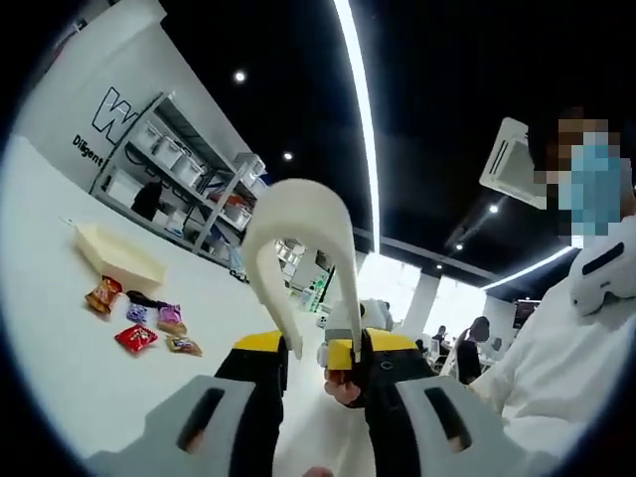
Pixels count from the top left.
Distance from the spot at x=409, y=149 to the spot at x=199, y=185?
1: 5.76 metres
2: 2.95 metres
2: 2.95 metres

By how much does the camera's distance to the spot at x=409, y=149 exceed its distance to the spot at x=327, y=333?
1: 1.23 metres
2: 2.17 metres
2: 2.17 metres

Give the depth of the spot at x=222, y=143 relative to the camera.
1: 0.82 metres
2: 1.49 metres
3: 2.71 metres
3: 2.71 metres

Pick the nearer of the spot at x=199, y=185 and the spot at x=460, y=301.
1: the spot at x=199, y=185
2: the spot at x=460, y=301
1: the spot at x=199, y=185

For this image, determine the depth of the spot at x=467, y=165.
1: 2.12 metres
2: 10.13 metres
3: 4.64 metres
1: 2.12 metres

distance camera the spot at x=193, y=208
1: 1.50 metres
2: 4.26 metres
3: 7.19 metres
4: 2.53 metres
4: 2.53 metres

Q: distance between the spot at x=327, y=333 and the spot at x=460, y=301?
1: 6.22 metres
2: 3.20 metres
1: 6.22 metres

